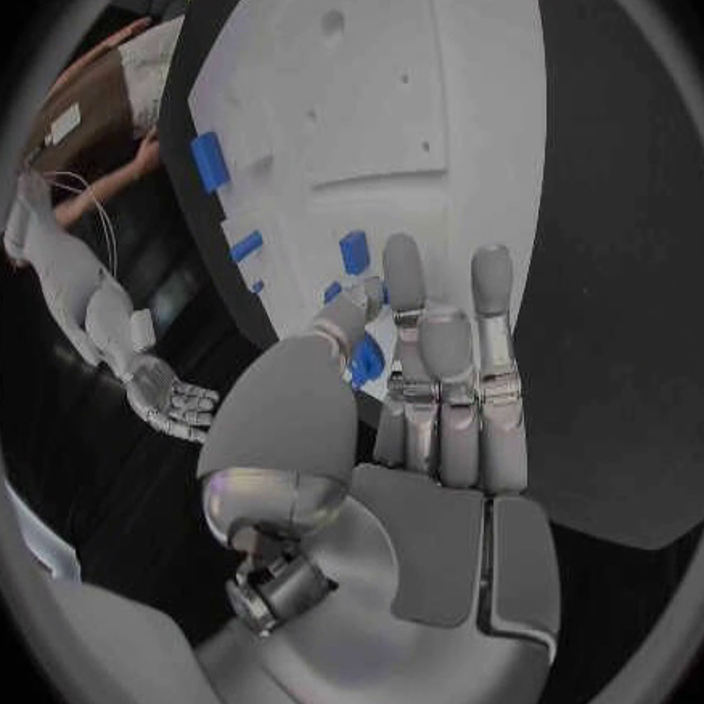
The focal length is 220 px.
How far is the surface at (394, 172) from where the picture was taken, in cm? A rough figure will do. 11 centimeters
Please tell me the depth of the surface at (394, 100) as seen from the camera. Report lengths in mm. 81 millimeters
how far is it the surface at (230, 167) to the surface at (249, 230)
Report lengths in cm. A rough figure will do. 7 centimeters
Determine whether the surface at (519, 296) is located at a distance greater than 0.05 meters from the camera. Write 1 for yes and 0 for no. 1
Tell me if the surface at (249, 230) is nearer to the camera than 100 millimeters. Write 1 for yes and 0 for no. 0
